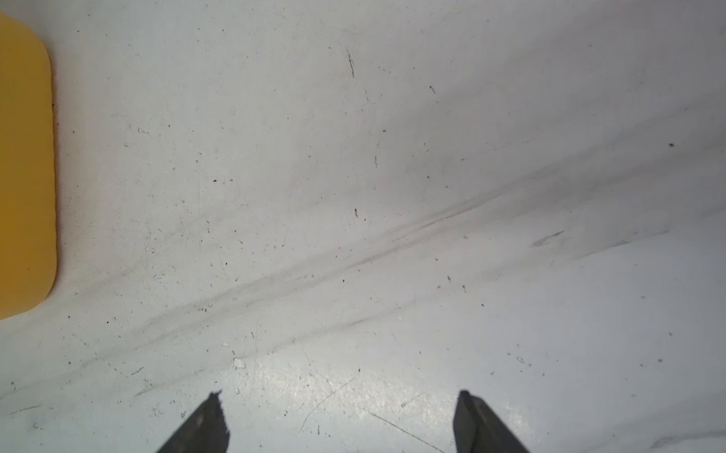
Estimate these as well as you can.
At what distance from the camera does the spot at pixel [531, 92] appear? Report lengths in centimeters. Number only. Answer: 19.2
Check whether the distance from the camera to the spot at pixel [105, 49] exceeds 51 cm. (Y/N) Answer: N
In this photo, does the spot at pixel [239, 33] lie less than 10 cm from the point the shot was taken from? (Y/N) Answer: N
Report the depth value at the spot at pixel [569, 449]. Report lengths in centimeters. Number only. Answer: 19.2
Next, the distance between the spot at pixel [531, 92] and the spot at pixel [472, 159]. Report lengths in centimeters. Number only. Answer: 4.5
